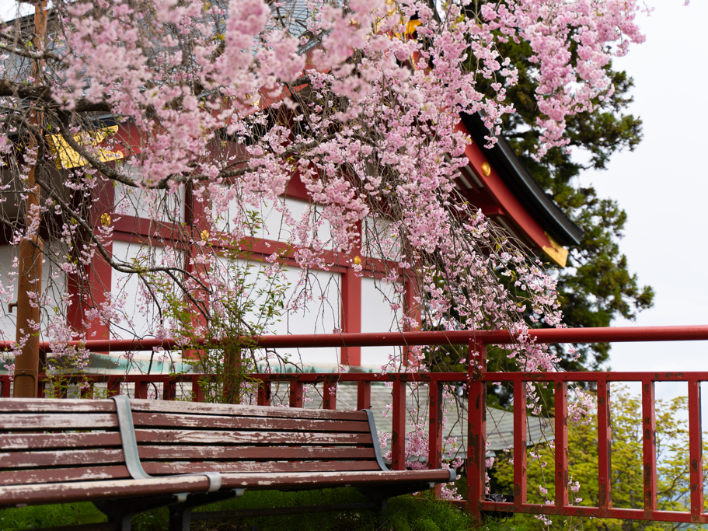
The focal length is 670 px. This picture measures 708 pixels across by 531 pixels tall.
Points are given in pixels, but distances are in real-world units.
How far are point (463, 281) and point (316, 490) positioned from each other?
1357 millimetres

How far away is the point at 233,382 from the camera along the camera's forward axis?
3.60 metres

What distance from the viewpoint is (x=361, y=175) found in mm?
3578

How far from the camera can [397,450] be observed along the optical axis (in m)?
3.50

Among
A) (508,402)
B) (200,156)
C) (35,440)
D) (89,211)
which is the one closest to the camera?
(35,440)

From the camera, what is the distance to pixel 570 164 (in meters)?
14.0

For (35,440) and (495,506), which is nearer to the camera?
(35,440)

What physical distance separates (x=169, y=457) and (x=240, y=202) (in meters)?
1.49

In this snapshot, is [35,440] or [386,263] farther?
[386,263]

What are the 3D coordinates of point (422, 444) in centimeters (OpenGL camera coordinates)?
(40, -104, -394)

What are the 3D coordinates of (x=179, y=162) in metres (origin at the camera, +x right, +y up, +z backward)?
(-0.57, 0.33, -2.20)

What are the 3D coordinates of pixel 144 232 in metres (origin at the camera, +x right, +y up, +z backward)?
(-1.75, 0.27, -5.63)

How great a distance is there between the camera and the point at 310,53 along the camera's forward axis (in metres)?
3.92

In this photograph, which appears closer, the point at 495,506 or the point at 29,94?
the point at 29,94

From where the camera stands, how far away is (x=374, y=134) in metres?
3.61

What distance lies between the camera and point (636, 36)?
271 cm

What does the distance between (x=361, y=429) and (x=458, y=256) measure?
44.0 inches

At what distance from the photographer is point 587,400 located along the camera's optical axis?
11.6ft

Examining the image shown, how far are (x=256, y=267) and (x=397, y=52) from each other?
3.85m

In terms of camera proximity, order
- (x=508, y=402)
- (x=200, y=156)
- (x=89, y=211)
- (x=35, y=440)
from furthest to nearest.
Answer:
(x=508, y=402), (x=89, y=211), (x=200, y=156), (x=35, y=440)

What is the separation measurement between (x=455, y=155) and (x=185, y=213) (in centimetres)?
305

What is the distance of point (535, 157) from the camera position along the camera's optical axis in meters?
3.06

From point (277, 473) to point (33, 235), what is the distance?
2.06 meters
